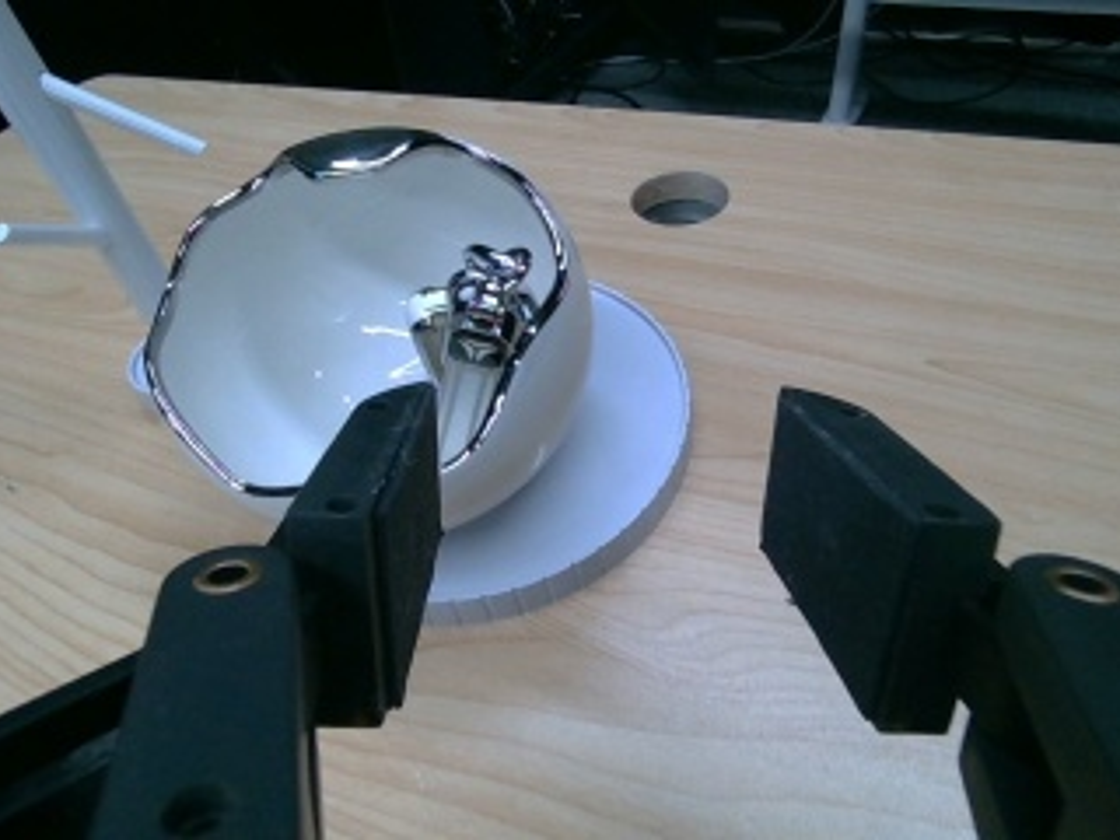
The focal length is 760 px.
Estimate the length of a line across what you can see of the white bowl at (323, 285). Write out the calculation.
Actual span ~ 13.5 cm
Edges: (162, 307), (588, 341)
Span in the image = sqrt((588 - 162)**2 + (341 - 307)**2) = 427 px
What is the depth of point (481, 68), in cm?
159.0
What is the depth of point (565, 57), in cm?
172.9
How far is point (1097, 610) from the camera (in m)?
0.064
